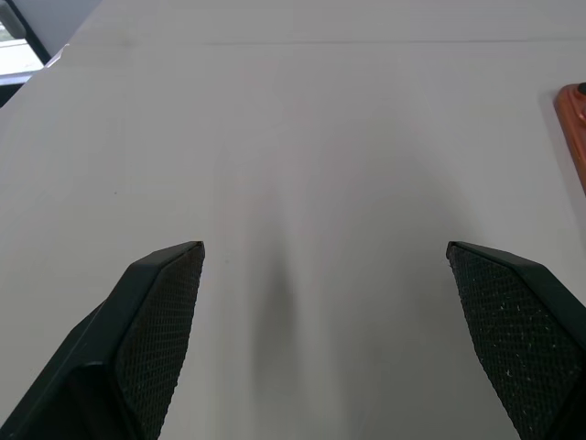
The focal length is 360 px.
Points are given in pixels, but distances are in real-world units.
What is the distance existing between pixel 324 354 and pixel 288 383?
1.7cm

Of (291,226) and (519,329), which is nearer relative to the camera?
(519,329)

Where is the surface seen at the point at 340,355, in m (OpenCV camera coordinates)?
(0.018, 0.052, 0.139)

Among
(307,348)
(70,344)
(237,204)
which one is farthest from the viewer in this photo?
(237,204)

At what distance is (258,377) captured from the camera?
0.138 meters

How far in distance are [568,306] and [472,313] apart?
2.8 cm

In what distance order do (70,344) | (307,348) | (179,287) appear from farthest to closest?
1. (307,348)
2. (179,287)
3. (70,344)

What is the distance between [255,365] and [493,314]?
0.093m

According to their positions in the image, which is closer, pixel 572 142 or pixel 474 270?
pixel 474 270

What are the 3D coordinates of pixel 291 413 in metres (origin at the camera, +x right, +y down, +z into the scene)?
(-0.001, 0.070, 0.130)

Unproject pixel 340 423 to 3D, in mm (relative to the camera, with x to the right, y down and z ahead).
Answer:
(16, 70, 124)

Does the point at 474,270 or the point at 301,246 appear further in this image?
the point at 301,246

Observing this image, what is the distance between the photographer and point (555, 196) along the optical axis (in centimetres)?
18.0

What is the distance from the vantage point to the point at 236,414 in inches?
5.10

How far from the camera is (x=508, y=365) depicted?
73 mm

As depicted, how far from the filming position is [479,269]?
0.084 metres

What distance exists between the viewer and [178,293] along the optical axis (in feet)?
0.264

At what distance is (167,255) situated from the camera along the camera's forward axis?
0.278 feet

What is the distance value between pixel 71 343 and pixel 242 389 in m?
0.088

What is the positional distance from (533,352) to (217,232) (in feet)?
0.470

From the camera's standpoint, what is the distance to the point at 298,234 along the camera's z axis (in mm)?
176

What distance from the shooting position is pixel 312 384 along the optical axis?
13.5 cm

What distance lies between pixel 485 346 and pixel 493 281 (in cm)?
1.5
